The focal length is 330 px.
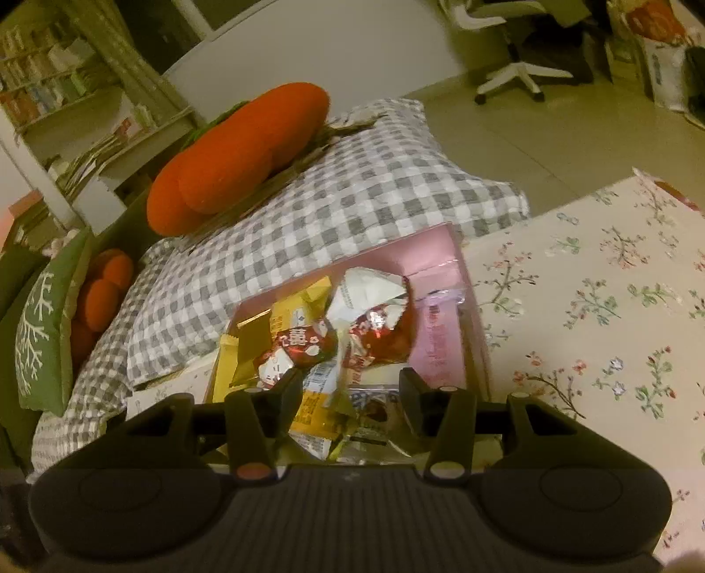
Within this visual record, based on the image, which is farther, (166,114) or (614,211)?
(166,114)

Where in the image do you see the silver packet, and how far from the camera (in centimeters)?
(375, 407), 18.7 centimeters

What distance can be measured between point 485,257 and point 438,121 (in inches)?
57.78

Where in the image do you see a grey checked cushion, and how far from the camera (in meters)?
(352, 194), 0.346 meters

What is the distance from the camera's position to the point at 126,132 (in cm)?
145.8

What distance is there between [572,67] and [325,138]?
1502 mm

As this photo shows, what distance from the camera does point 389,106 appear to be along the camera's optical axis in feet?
1.881

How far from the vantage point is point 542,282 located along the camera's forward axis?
0.775 ft

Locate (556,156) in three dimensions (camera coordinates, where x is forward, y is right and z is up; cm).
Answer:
(85.3, 68.4, 47.6)

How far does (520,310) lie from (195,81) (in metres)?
2.217

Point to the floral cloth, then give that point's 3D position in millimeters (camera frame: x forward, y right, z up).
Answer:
[594, 300], at (200, 187, 0)

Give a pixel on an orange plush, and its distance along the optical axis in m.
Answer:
[238,154], 0.381 m

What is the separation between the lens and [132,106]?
1.484m

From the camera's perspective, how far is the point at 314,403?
0.215 meters

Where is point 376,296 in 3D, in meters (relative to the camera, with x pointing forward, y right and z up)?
(0.248, 0.020, 0.002)

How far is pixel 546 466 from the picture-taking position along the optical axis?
0.051 metres

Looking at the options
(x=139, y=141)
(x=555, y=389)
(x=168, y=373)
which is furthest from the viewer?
(x=139, y=141)

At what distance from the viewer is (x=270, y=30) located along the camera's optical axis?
1397 millimetres

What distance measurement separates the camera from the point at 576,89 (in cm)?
107.2

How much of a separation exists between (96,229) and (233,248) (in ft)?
3.941

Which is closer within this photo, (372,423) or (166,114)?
(372,423)

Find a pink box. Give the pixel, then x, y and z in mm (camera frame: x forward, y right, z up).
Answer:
(435,246), at (291, 79, 49)
